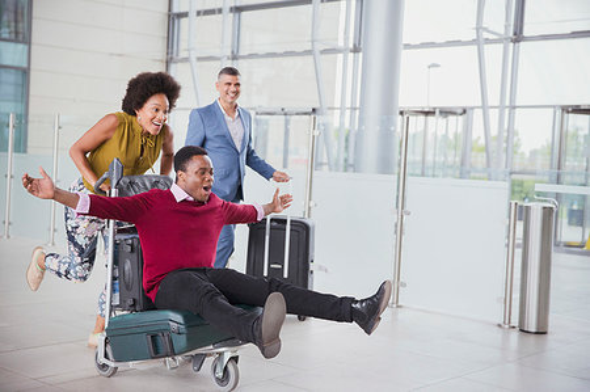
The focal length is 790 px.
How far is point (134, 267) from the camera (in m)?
3.503
